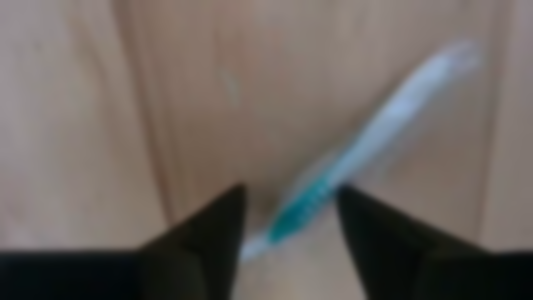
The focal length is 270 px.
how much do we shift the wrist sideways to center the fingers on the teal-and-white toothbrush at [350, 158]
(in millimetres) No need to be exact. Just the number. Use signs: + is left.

-24

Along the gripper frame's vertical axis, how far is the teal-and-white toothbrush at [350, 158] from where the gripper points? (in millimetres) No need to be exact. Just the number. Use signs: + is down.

-15

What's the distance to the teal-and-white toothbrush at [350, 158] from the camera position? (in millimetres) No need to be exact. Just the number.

111

